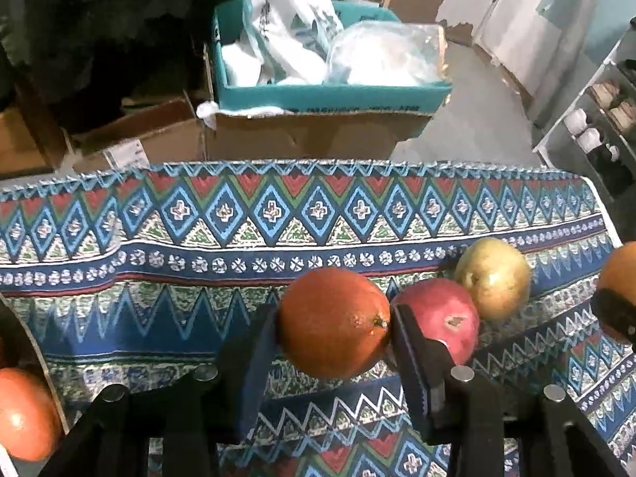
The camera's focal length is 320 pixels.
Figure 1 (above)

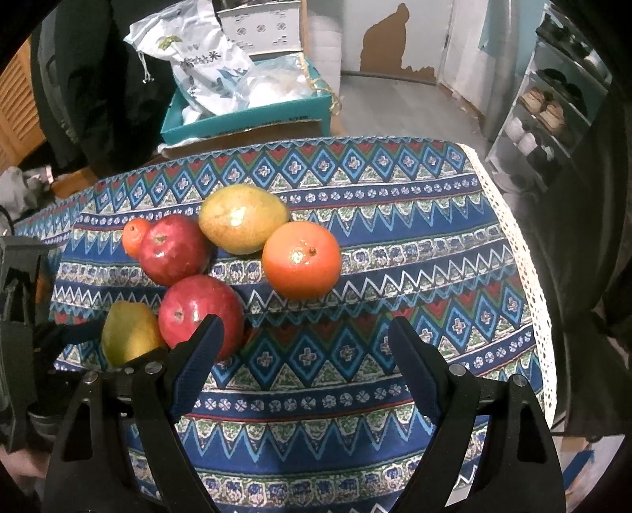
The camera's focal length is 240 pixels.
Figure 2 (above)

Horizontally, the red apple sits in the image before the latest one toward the right.
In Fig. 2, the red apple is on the left.
